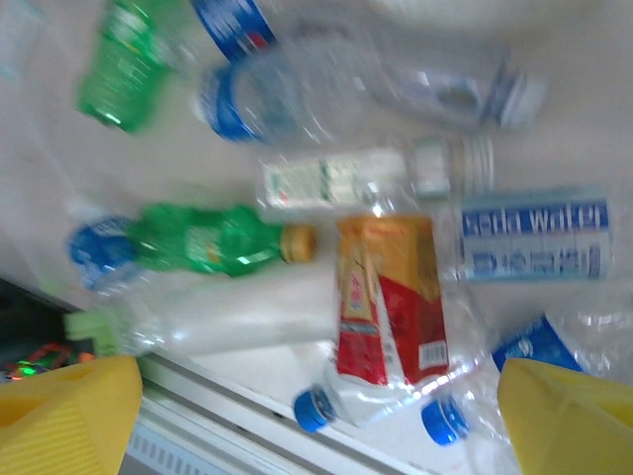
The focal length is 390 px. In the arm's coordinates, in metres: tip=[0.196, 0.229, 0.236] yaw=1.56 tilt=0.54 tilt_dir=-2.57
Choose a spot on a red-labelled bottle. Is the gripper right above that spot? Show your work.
Red-labelled bottle: at (391, 297)
Where the gripper would land: (389, 297)
Error right in the image ≈ 0.001 m
Error up in the image ≈ 0.001 m
Image right, in the arm's axes = (cos(yaw), sin(yaw)) = (cos(1.56), sin(1.56)) = (0.011, 1.000)
Image up, in the arm's axes = (-sin(yaw), cos(yaw)) = (-1.000, 0.011)
Move = error right × image right + error up × image up = 0.001 × (0.011, 1.000) + 0.001 × (-1.000, 0.011) = (-0.001, 0.001) m
Goal = tip + move = (0.196, 0.229) + (-0.001, 0.001) = (0.195, 0.230) m
Distance to move = √((-0.001)² + 0.001²) = 0.001 m
Lined up (within 0.02 m)? 0.001 < 0.02, so yes
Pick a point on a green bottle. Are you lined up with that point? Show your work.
Green bottle: at (208, 237)
Where the gripper would land: (389, 297)
Error right in the image ≈ -0.145 m
Error up in the image ≈ 0.029 m
Image right, in the arm's axes = (cos(yaw), sin(yaw)) = (cos(1.56), sin(1.56)) = (0.011, 1.000)
Image up, in the arm's axes = (-sin(yaw), cos(yaw)) = (-1.000, 0.011)
Move = error right × image right + error up × image up = -0.145 × (0.011, 1.000) + 0.029 × (-1.000, 0.011) = (-0.031, -0.145) m
Goal = tip + move = (0.196, 0.229) + (-0.031, -0.145) = (0.165, 0.084) m
Distance to move = √((-0.031)² + (-0.145)²) = 0.148 m
Lined up (within 0.02 m)? 0.148 ≥ 0.02, so no
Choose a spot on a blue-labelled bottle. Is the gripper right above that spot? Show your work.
Blue-labelled bottle: at (533, 242)
Where the gripper would land: (389, 297)
Error right in the image ≈ 0.077 m
Error up in the image ≈ 0.029 m
Image right, in the arm's axes = (cos(yaw), sin(yaw)) = (cos(1.56), sin(1.56)) = (0.011, 1.000)
Image up, in the arm's axes = (-sin(yaw), cos(yaw)) = (-1.000, 0.011)
Move = error right × image right + error up × image up = 0.077 × (0.011, 1.000) + 0.029 × (-1.000, 0.011) = (-0.028, 0.077) m
Goal = tip + move = (0.196, 0.229) + (-0.028, 0.077) = (0.168, 0.306) m
Distance to move = √((-0.028)² + 0.077²) = 0.082 m
Lined up (within 0.02 m)? 0.082 ≥ 0.02, so no
